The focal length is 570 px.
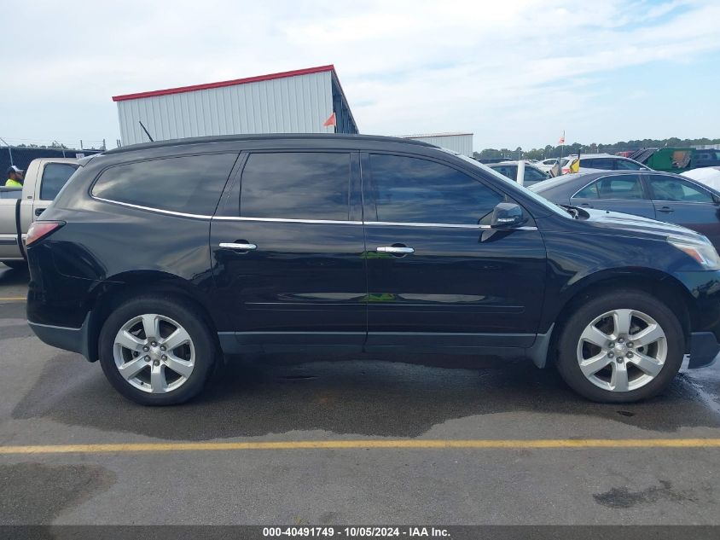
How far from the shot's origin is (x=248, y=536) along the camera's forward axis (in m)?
2.60

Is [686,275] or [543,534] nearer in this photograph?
[543,534]

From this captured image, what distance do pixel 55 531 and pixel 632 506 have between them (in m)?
2.76

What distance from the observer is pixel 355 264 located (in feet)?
12.3

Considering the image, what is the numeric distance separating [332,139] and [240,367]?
2.10m

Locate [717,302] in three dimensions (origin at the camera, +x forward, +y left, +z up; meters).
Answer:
(3.83, -2.41, -0.22)

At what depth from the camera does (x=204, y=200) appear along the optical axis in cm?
392

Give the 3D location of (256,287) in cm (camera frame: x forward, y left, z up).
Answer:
(382, 70, -12)

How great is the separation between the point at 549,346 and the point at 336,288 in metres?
1.55

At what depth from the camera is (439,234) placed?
378cm

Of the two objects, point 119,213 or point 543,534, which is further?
point 119,213

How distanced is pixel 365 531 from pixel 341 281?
1.63 metres

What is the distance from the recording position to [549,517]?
269 cm

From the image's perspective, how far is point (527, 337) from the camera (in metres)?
3.87

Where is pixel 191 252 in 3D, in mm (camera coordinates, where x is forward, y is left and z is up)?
(3796, 1128, 114)

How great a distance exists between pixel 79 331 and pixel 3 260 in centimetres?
578

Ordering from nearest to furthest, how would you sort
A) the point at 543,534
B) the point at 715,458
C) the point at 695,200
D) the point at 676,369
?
the point at 543,534
the point at 715,458
the point at 676,369
the point at 695,200

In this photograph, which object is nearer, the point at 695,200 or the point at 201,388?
the point at 201,388

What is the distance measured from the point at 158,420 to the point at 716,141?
65849 millimetres

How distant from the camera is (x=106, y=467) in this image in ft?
10.6

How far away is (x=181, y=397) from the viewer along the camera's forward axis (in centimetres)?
400

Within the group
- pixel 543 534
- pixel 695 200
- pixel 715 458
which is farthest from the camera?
pixel 695 200

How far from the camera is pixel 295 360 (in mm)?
4969
